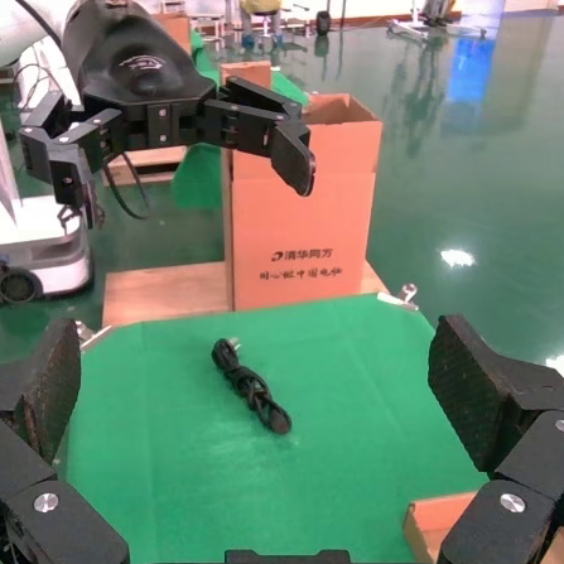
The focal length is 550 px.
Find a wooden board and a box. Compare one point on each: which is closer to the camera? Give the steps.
Wooden board: at (169, 293), depth ≈ 244.3 cm
Box: at (299, 236), depth ≈ 169.0 cm
Depths: 169.0 < 244.3
Closer: box
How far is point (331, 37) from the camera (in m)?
5.98
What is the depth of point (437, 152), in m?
3.59
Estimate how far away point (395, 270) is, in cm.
244.9
